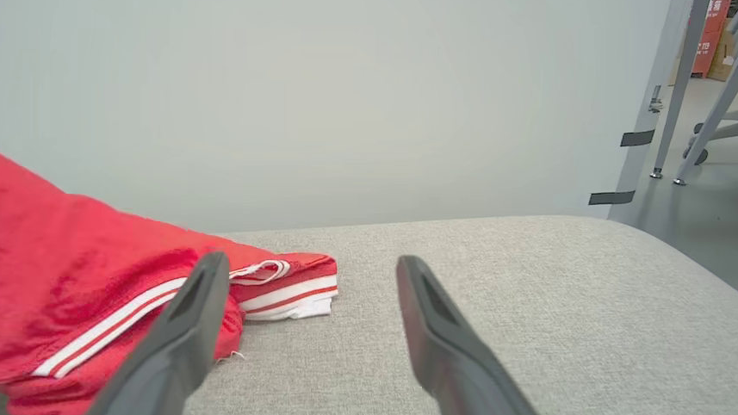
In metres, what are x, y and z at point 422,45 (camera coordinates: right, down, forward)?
(0.068, -0.213, 0.583)

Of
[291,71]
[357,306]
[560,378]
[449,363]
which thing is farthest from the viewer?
[291,71]

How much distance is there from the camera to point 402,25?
1.869 feet

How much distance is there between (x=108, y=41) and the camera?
0.53 m

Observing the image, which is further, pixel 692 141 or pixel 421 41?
pixel 692 141

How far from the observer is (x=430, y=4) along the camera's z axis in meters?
0.56

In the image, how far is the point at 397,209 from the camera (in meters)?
0.69

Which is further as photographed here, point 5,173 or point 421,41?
point 421,41

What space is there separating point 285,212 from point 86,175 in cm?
32.6

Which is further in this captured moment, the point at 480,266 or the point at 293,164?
the point at 293,164

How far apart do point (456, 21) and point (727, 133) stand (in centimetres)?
165.7

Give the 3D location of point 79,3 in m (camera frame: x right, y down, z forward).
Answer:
(-0.380, -0.272, 0.507)

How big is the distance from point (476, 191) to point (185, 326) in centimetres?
64.3

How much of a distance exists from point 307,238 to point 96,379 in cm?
24.7

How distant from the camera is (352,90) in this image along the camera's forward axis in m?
0.60

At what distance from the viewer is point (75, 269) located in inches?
9.27

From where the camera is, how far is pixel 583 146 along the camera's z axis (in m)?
0.67

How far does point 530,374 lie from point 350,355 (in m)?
0.11

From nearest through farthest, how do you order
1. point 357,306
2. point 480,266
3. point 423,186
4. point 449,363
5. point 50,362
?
1. point 449,363
2. point 50,362
3. point 357,306
4. point 480,266
5. point 423,186

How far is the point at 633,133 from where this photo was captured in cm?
66.9

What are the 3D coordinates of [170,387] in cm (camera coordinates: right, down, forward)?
(-3.4, 3.1, 6.7)

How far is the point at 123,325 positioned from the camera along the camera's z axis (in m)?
0.24

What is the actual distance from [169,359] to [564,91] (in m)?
0.66
